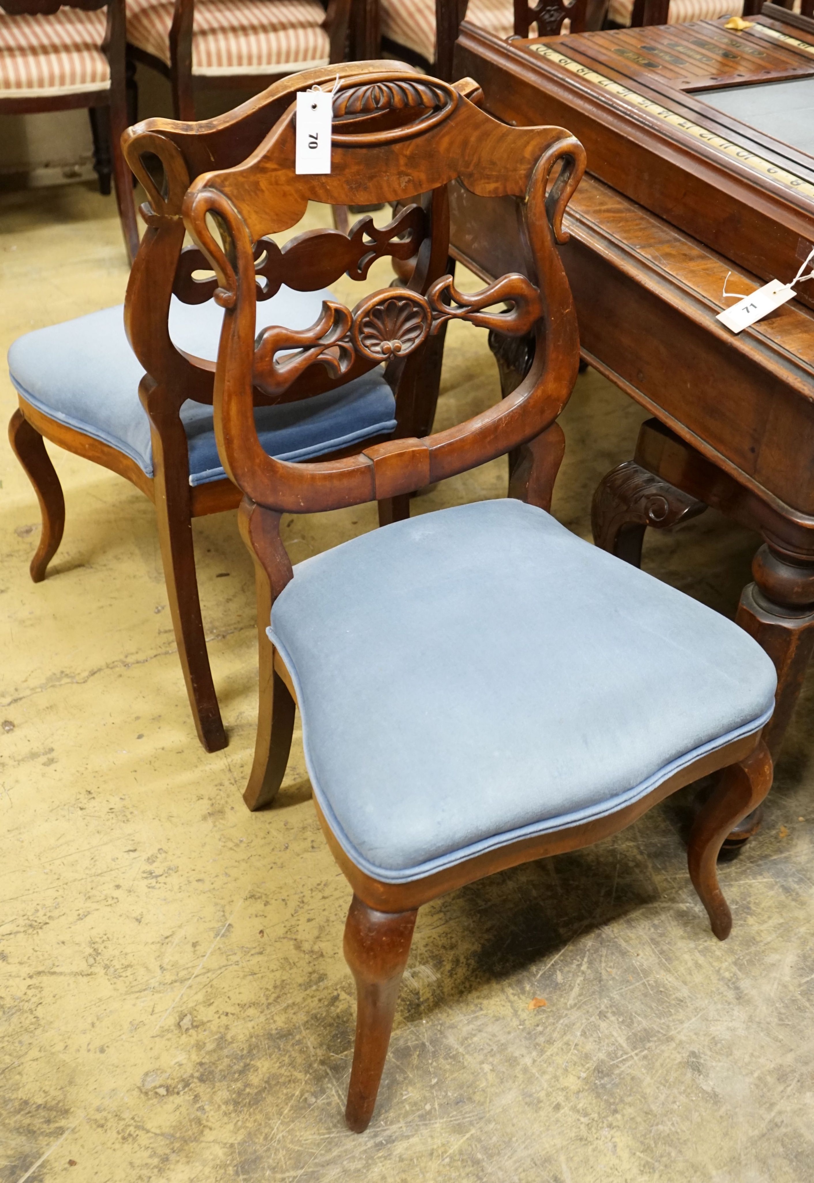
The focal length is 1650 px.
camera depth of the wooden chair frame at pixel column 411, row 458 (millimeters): 1559
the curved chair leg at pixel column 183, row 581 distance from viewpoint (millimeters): 1827
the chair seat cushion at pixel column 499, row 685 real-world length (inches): 16
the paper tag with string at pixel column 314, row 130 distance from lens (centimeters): 138
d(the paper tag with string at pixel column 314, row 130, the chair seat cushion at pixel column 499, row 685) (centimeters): 50
